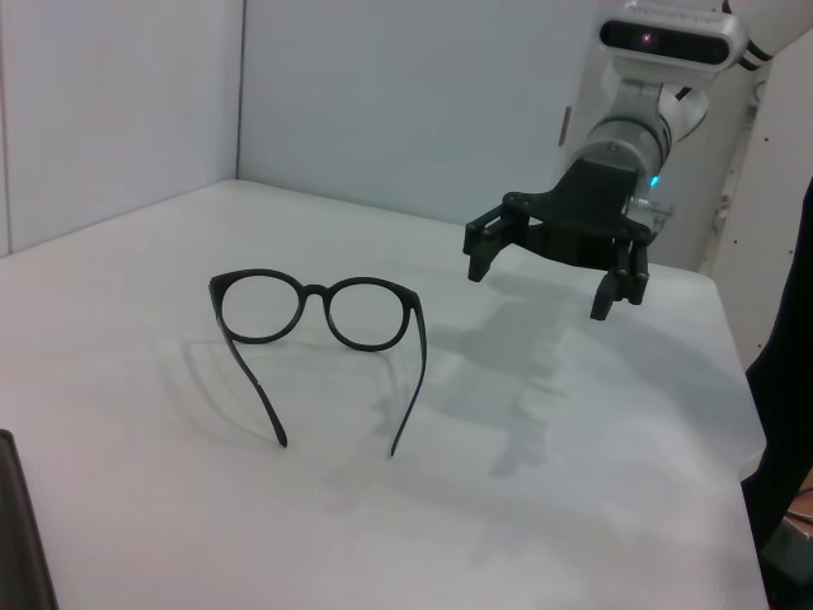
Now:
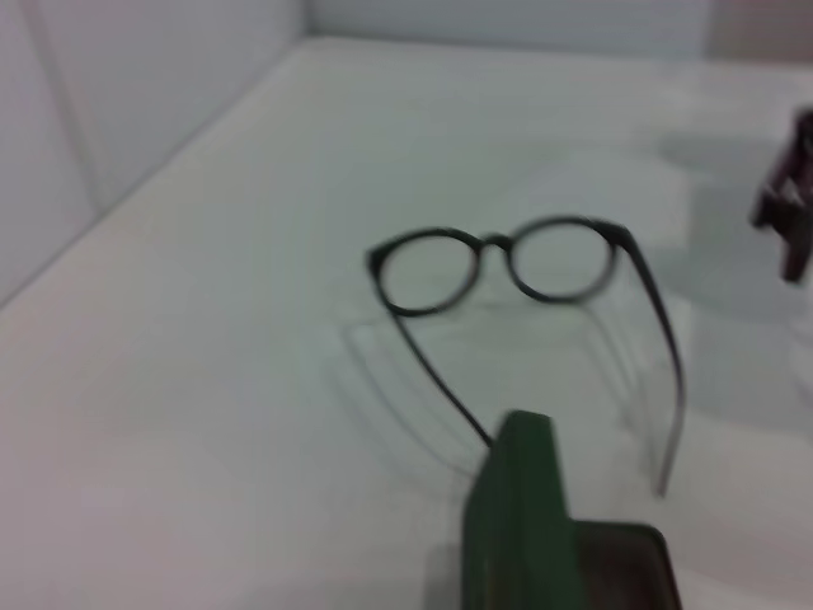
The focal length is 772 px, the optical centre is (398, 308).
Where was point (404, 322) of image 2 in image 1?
[235, 343]
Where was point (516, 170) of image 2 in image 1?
[363, 274]
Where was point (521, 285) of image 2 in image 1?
[335, 331]
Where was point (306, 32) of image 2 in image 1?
[231, 177]
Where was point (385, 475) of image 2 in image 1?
[183, 424]
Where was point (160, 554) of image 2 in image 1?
out of view
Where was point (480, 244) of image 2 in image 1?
[305, 291]
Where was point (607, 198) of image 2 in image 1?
[427, 297]
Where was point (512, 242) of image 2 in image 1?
[331, 293]
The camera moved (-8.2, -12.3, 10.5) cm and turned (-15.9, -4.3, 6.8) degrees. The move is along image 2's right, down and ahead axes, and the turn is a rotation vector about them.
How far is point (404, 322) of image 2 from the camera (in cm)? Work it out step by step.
Match in image 1: (235, 343)
Lens distortion: small
Corrected for the turn = (235, 343) rotated by (15.9, 4.3, -6.8) degrees = (284, 143)
Shift in y = 143 - 322 = -179 px
Pixels from centre = 143 - 308 = -165 px
Depth = (focal length · move down - pixels from centre · move ahead) / shift = (772 · (-12.3) - (-165) · 10.5) / (-179) = (-9495.6 - (-1732.5)) / (-179) = -7763.1 / (-179) = 43.4 cm
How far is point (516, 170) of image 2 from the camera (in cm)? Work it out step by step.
Match in image 1: (363, 274)
Lens distortion: small
Corrected for the turn = (363, 274) rotated by (15.9, 4.3, -6.8) degrees = (404, 53)
Shift in y = 53 - 170 = -117 px
Pixels from centre = 53 - 308 = -255 px
Depth = (focal length · move down - pixels from centre · move ahead) / shift = (772 · (-12.3) - (-255) · 10.5) / (-117) = (-9495.6 - (-2677.5)) / (-117) = -6818.1 / (-117) = 58.3 cm
